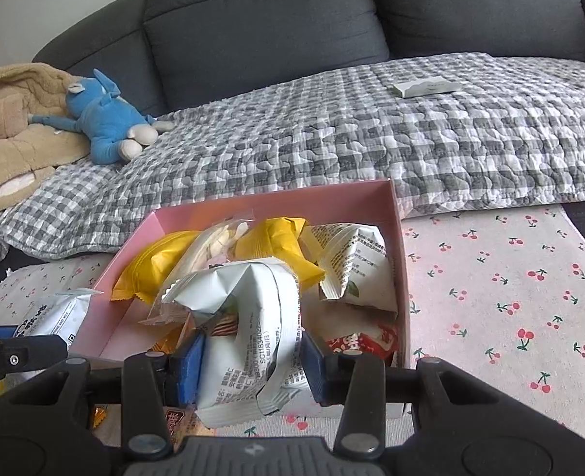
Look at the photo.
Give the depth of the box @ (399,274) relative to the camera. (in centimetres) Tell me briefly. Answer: I'd estimate 22.4 centimeters.
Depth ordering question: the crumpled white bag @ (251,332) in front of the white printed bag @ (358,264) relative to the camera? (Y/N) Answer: Y
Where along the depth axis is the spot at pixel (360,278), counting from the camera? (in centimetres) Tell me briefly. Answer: Close to 23.9 centimeters.
